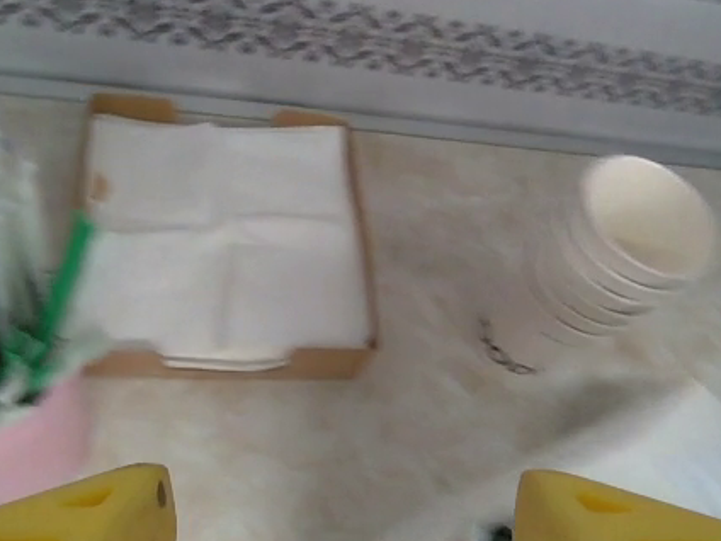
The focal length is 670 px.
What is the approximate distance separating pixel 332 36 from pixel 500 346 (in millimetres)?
306

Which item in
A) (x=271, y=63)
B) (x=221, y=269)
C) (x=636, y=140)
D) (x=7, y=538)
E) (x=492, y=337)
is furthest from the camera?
(x=636, y=140)

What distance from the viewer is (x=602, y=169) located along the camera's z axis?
41.1 centimetres

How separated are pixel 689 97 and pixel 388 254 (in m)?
0.401

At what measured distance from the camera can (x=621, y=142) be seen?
0.760 m

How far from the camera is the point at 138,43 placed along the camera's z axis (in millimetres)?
567

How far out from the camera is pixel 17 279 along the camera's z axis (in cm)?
28.6

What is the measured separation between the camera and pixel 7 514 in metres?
0.074

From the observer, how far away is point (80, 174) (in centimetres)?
47.9

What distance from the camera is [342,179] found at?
1.781ft

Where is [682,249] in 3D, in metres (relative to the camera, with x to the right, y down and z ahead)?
(0.200, -0.013, 0.420)

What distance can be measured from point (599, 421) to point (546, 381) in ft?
0.171

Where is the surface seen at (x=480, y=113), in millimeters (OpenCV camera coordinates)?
(125, -164, 699)

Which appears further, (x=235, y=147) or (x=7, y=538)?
(x=235, y=147)

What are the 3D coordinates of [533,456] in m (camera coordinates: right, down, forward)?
(0.132, 0.142, 0.517)

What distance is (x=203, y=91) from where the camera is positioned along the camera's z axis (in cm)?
62.3

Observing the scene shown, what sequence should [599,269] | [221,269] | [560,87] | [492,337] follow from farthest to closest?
[560,87] → [492,337] → [221,269] → [599,269]

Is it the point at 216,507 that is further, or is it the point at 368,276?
the point at 368,276

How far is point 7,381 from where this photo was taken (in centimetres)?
22.7

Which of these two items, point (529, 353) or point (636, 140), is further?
point (636, 140)

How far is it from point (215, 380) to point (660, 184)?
1.069 ft

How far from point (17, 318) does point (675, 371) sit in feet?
1.748

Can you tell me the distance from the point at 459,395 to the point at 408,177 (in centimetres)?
21.1
